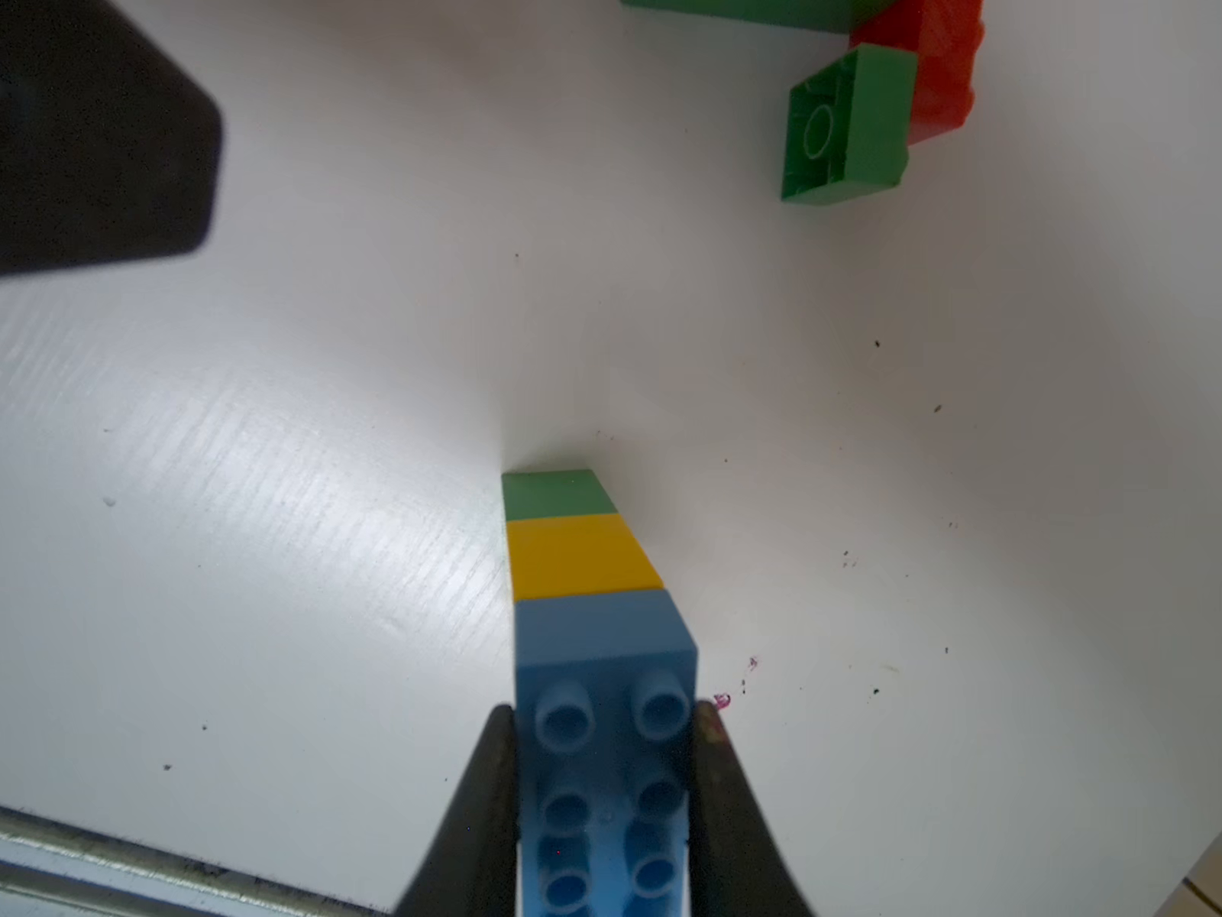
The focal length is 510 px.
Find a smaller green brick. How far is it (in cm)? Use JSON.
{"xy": [853, 103], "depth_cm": 14.2}
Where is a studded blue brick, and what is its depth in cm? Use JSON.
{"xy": [603, 651], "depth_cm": 8.6}
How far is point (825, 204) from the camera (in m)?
0.179
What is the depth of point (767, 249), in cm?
18.1
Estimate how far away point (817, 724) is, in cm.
24.0
